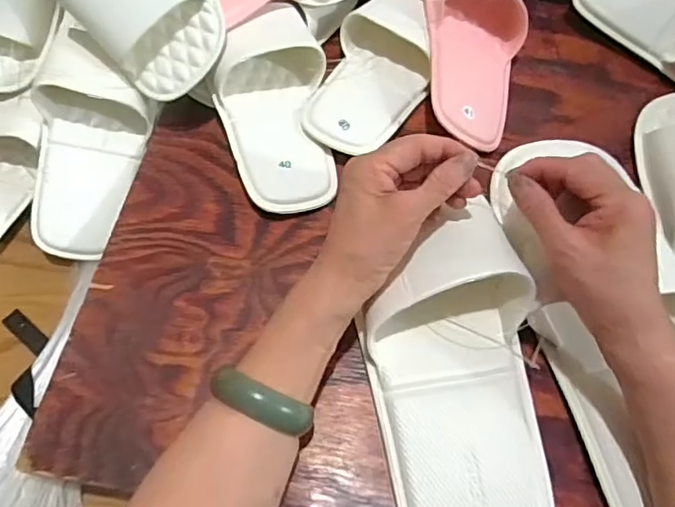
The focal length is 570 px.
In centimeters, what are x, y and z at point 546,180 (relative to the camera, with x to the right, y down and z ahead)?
(13.1, -4.7, 36.0)

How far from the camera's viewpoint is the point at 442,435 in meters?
0.376

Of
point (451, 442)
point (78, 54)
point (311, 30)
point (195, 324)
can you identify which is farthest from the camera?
point (311, 30)

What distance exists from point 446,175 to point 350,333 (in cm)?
13.3

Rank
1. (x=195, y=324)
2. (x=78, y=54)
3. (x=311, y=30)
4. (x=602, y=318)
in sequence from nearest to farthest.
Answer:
1. (x=602, y=318)
2. (x=195, y=324)
3. (x=78, y=54)
4. (x=311, y=30)

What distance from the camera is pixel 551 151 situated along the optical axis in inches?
17.65

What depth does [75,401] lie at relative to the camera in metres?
0.394

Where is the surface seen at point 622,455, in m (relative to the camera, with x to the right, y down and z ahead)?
(0.175, 0.123, 0.373)

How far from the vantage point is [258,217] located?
0.464 m

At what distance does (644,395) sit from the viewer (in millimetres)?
329

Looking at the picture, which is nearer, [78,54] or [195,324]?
[195,324]

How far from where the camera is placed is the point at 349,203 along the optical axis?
36.0 cm

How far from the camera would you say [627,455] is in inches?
14.56

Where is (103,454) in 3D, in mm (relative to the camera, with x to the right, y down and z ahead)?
(-150, 127, 383)

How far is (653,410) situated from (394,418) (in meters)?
0.148

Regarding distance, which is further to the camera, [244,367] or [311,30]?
[311,30]

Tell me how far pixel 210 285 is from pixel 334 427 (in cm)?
13.6

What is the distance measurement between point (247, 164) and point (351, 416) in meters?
0.206

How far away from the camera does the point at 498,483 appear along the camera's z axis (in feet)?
1.183

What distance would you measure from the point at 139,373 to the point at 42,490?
95mm

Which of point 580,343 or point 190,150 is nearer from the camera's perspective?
point 580,343

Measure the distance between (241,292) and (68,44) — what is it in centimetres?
25.9

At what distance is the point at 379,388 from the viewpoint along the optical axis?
39.4 centimetres
